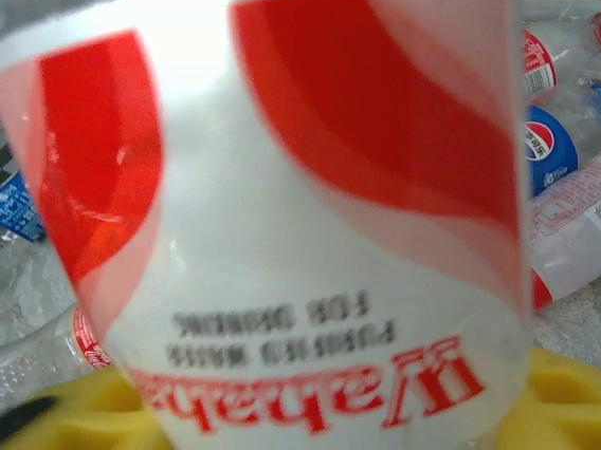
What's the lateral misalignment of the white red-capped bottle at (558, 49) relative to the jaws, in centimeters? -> 16cm right.
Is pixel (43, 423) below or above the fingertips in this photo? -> Pixel (43, 423) appears below the fingertips in the photo.
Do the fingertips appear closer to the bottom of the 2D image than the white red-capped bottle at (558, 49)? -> Yes.
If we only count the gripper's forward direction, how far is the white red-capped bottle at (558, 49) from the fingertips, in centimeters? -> The white red-capped bottle at (558, 49) is 26cm ahead.
